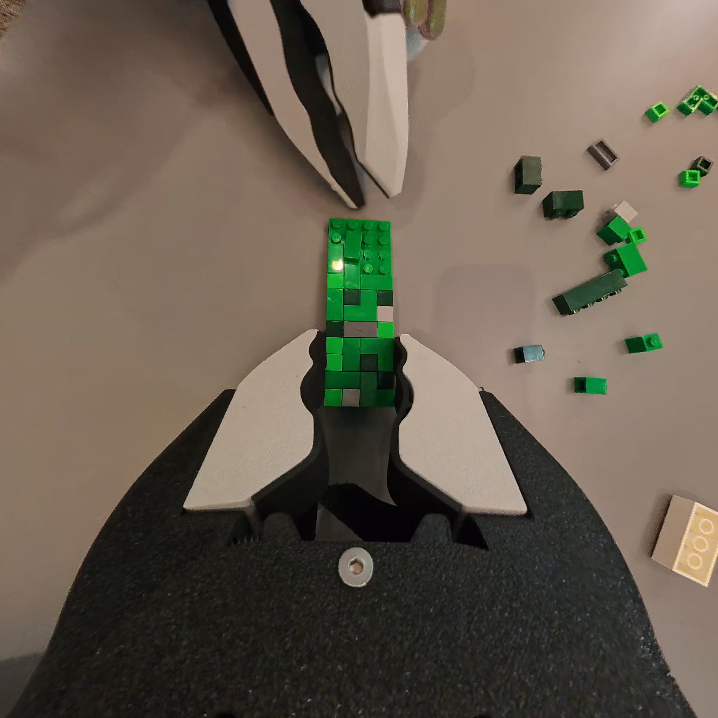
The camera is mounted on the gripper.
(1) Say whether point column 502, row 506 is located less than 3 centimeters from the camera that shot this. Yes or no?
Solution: No.
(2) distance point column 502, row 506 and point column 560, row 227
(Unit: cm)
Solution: Approximately 16.1 centimeters.
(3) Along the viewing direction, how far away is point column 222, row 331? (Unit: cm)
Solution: Approximately 15.4 centimeters.
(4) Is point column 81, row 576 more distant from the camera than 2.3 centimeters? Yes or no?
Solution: Yes.
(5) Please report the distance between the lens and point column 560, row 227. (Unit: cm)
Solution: Approximately 16.1 centimeters.
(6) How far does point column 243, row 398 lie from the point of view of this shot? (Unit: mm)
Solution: Approximately 89 millimeters.
